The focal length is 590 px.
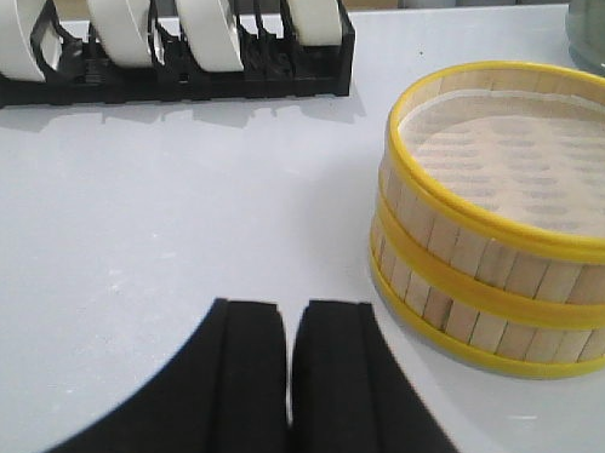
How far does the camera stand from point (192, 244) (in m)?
0.51

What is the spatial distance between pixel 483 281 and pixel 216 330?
0.30 m

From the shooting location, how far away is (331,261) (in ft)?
1.63

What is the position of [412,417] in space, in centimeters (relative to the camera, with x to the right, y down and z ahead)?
(1.5, 2.7, 8.5)

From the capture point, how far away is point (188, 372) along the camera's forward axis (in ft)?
0.29

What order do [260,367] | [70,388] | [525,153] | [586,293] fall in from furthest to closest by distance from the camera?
[525,153] > [70,388] > [586,293] > [260,367]

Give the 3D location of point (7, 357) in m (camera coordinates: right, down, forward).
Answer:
(-0.206, 0.092, 0.417)

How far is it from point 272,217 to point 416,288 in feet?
0.54

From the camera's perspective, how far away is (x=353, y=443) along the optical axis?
0.08 meters

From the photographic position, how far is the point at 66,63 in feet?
2.19

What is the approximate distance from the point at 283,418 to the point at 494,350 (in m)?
0.36

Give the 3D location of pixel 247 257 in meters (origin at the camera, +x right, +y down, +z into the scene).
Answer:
(-0.046, 0.026, 0.496)

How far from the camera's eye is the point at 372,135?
635mm

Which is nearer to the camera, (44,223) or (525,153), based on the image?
(525,153)

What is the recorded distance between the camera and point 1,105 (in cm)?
64.2

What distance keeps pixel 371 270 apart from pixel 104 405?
0.22 meters

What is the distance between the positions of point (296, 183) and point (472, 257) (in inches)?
9.34

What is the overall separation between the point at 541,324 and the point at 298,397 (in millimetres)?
328

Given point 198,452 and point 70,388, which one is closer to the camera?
point 198,452

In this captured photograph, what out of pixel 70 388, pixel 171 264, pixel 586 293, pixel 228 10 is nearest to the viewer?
pixel 586 293

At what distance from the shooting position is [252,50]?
71.0 centimetres

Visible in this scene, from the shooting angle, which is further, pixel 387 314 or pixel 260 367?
pixel 387 314

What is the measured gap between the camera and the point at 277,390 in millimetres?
89
